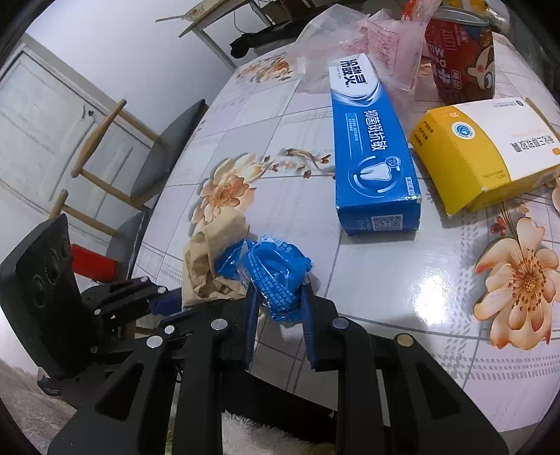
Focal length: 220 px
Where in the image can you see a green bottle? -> can't see any green bottle
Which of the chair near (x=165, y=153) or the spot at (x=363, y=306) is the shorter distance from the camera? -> spot at (x=363, y=306)
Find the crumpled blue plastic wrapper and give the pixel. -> (x=277, y=273)
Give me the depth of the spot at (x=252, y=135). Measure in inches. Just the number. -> 9.8
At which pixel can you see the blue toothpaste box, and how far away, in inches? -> (x=371, y=147), 4.4in
